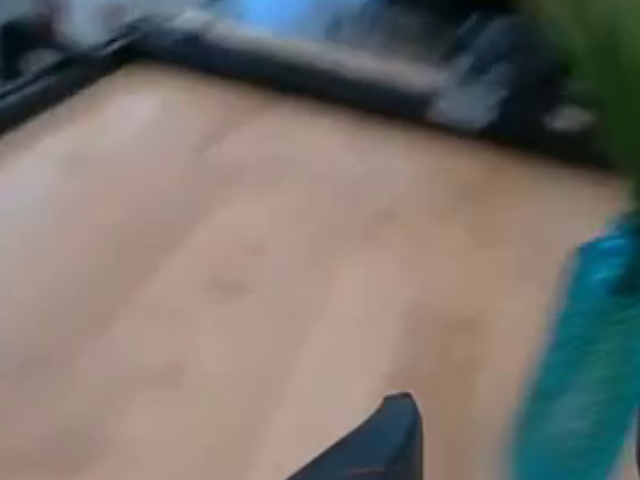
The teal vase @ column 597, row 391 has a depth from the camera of 297 mm.
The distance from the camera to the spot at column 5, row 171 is 532 mm.
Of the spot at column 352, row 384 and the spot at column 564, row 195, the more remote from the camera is the spot at column 564, row 195.
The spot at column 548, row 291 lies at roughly 489 mm from the camera.
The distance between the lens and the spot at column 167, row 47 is 749 mm.
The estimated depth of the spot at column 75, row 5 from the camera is 2531 mm.
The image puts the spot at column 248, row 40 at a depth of 817 mm.
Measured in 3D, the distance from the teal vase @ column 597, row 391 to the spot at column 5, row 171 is 405 mm.
